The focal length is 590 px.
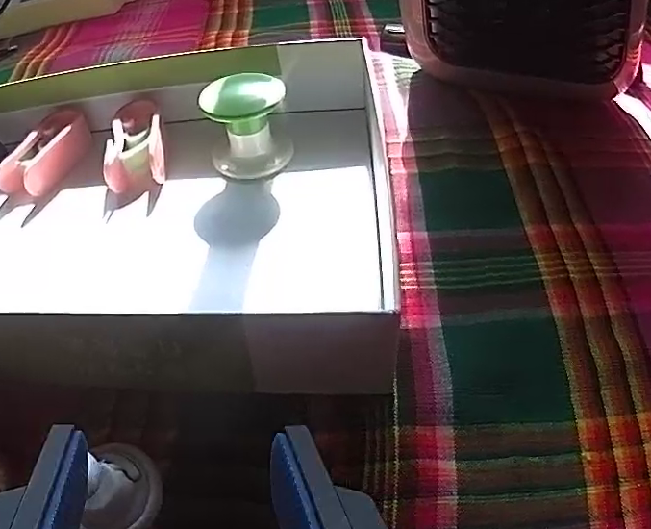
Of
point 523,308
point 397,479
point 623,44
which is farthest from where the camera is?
point 623,44

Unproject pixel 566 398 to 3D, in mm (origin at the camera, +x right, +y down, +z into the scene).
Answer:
(71, 36, 158)

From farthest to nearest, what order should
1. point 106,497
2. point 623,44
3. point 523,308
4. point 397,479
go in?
point 623,44 > point 523,308 > point 397,479 > point 106,497

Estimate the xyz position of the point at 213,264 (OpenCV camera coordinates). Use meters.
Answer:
(-0.038, 0.000, 0.200)

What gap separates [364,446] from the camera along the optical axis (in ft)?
0.500

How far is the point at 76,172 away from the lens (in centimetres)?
24.5

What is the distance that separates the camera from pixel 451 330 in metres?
0.178

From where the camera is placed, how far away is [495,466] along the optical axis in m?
0.146

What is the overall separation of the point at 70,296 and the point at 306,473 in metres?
0.132

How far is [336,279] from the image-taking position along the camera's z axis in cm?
19.2

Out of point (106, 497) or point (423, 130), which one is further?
point (423, 130)

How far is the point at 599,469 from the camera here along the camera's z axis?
14.2cm

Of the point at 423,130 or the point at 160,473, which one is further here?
the point at 423,130

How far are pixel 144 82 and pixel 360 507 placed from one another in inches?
8.59

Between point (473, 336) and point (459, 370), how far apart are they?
0.045 ft

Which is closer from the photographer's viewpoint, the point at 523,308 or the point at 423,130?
the point at 523,308

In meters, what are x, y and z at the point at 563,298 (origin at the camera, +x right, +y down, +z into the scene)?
(0.079, 0.010, 0.183)

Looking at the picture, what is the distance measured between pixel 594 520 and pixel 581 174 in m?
0.141

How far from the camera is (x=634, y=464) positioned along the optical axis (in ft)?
0.467

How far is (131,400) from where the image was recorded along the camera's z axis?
0.535 feet

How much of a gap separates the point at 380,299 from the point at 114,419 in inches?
3.48

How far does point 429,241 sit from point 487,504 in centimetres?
9.4

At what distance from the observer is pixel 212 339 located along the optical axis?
145 millimetres
